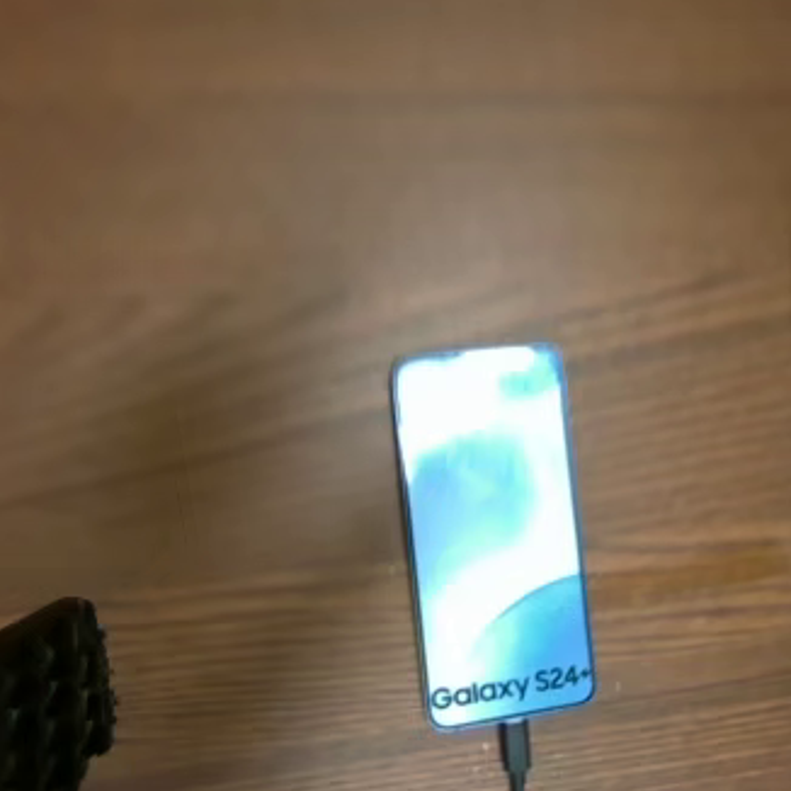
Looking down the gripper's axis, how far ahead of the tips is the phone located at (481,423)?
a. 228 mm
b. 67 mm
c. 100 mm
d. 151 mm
a
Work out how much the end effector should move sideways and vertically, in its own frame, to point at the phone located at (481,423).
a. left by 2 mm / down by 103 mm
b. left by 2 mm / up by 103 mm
a
